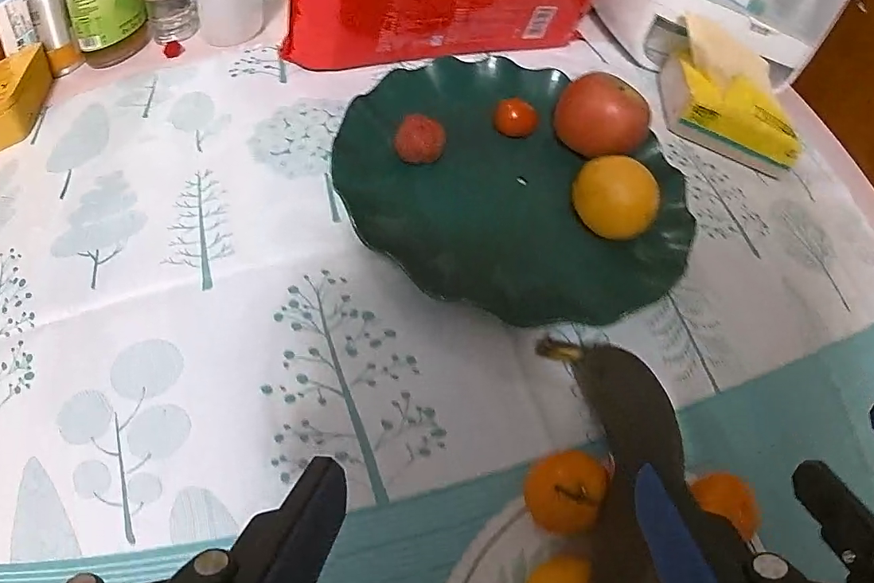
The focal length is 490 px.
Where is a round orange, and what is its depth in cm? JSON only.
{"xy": [565, 488], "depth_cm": 20.0}
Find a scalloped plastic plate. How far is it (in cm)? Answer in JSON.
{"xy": [481, 225], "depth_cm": 29.0}
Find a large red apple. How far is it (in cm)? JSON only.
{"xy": [600, 114], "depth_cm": 30.2}
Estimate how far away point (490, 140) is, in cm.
32.6
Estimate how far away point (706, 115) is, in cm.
37.2
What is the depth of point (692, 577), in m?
0.08
